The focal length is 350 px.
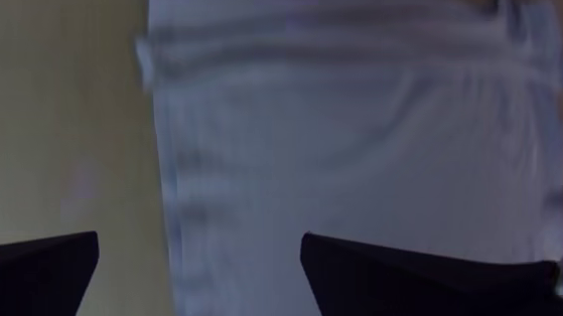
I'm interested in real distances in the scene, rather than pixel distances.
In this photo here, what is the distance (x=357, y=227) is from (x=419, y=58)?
7.12 inches

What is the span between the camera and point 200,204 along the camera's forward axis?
248 millimetres

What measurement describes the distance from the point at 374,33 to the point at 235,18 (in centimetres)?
13.5

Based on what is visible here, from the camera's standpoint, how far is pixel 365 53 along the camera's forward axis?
0.305 metres

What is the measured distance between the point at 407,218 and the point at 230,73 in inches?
8.11

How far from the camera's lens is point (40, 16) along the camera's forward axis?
8.19 inches

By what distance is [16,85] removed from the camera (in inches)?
7.88

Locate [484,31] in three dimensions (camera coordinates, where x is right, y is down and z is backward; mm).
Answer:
(270, -153, -369)

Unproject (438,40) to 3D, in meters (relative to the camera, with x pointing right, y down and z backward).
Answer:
(0.181, -0.125, -0.344)

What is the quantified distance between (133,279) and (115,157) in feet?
0.301

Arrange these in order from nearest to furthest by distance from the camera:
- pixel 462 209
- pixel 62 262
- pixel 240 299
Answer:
pixel 62 262, pixel 240 299, pixel 462 209

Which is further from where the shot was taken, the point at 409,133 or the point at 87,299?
the point at 409,133

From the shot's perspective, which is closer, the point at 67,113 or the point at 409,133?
the point at 67,113

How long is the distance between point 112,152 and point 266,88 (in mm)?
127

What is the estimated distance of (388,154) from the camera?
12.12 inches

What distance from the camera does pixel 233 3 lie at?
0.864ft

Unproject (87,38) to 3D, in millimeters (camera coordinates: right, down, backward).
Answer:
(-142, -92, -222)

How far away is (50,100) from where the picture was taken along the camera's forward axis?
8.29 inches

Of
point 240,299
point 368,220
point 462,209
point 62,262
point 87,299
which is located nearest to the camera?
point 62,262

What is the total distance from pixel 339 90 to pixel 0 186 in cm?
28.5

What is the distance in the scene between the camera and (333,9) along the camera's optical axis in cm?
29.6

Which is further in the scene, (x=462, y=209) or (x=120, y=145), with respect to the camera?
(x=462, y=209)

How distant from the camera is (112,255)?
224mm
